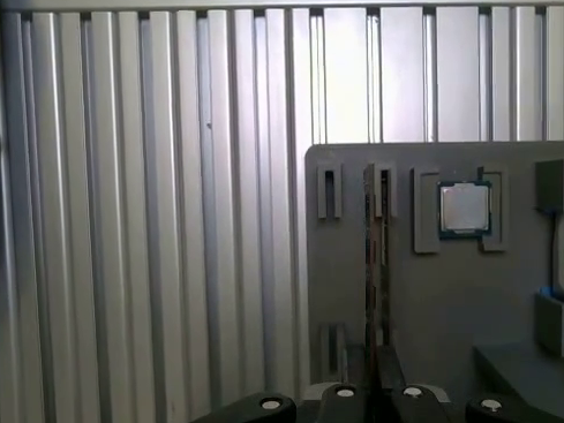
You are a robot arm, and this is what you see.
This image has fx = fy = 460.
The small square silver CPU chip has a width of 1.3 in.
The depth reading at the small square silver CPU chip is 11.9 in.
